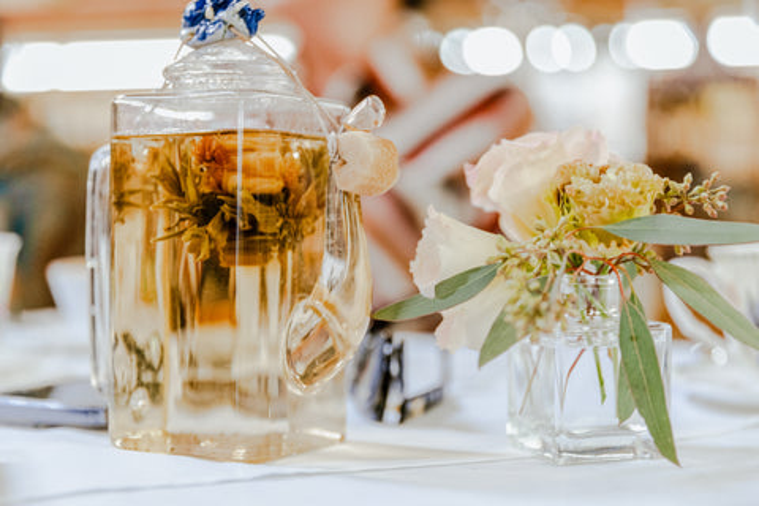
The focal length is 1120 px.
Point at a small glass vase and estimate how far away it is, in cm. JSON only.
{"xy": [581, 383], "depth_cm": 47.6}
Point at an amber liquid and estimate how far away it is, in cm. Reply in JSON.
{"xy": [214, 293], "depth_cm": 48.2}
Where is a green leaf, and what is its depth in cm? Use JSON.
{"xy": [645, 375], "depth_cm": 44.3}
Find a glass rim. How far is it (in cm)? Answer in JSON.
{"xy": [220, 95], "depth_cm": 48.5}
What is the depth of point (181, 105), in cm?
48.9
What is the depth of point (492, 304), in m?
0.48
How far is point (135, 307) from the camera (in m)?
0.50
